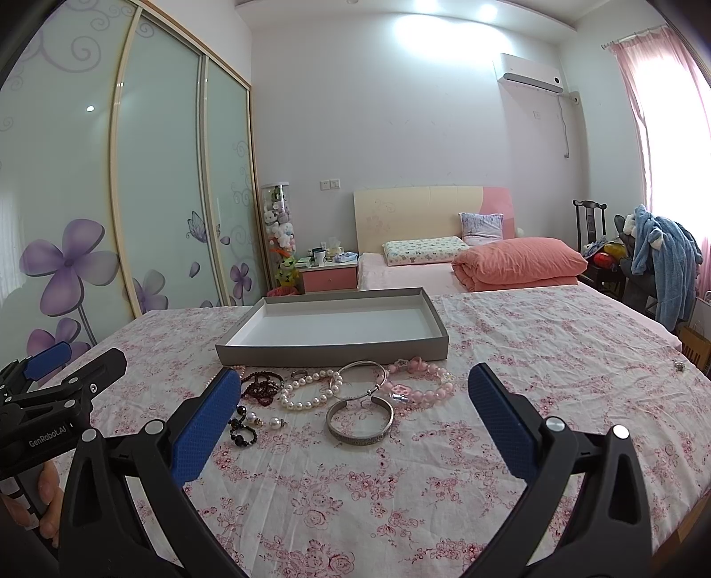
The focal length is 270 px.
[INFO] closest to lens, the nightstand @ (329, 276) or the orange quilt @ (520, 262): The orange quilt
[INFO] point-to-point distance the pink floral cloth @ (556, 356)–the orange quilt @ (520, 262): 1.0 meters
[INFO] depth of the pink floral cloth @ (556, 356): 0.3 meters
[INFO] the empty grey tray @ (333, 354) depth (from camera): 0.3 meters
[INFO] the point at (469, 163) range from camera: 2.2 meters
